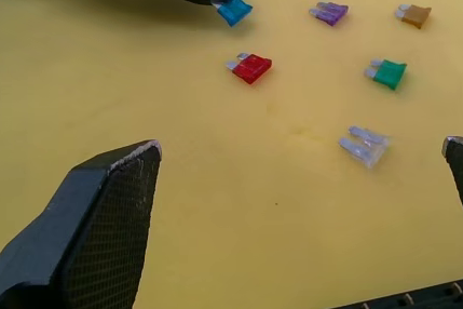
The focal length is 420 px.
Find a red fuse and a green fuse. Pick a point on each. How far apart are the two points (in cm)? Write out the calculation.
Red fuse: pixel (252, 67), depth ≈ 21.2 cm
Green fuse: pixel (386, 72), depth ≈ 21.4 cm
Difference in the image plane ≈ 6.9 cm
Depth difference = 21.4 − 21.2 = 0.2 cm
Straight-line distance = √(difference in the image plane² + depth difference²) = √(6.9² + 0.2²) = 6.9 cm
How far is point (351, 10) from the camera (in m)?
0.253
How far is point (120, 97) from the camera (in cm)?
19.8
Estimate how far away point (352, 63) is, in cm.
22.3
